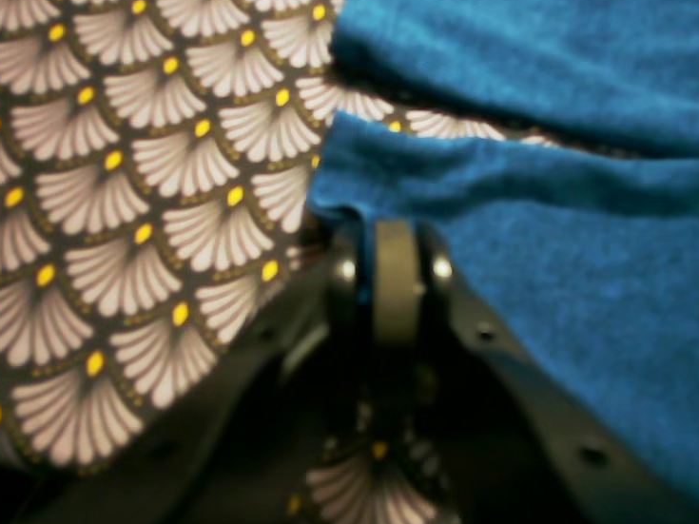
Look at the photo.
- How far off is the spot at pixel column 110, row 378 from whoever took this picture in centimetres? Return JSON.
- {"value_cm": 13.9}
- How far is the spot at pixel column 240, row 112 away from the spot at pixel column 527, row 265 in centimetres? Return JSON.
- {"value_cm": 10.5}
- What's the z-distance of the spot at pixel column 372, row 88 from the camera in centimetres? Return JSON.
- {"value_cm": 18.1}
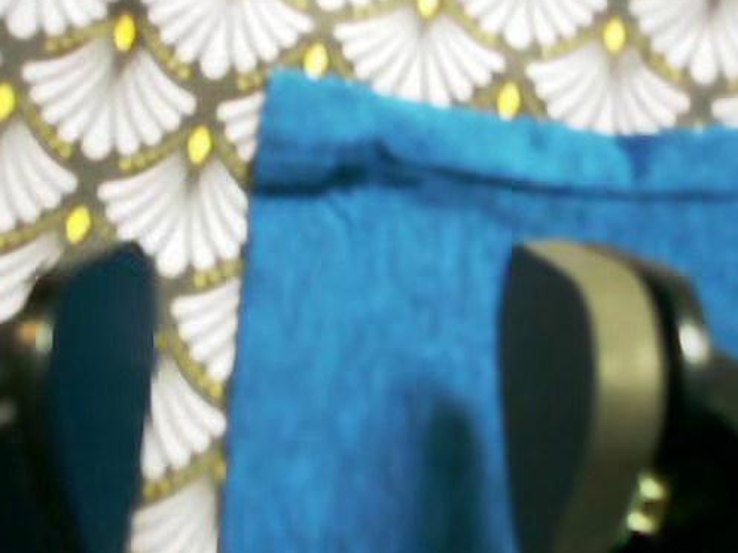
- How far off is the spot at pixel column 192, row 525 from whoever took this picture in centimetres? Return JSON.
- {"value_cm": 14.6}
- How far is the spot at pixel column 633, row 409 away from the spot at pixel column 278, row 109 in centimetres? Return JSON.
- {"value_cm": 10.2}
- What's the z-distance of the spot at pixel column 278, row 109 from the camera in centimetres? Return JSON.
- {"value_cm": 16.1}
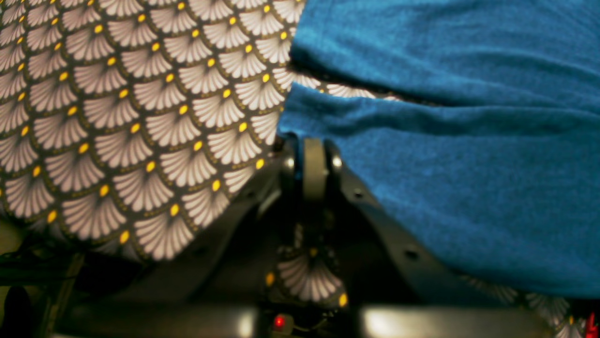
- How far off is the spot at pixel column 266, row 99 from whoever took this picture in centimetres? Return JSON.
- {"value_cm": 16.8}
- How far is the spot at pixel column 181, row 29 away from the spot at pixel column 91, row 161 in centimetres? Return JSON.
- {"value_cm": 10.7}
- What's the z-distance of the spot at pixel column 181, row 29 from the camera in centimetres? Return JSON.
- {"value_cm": 18.0}
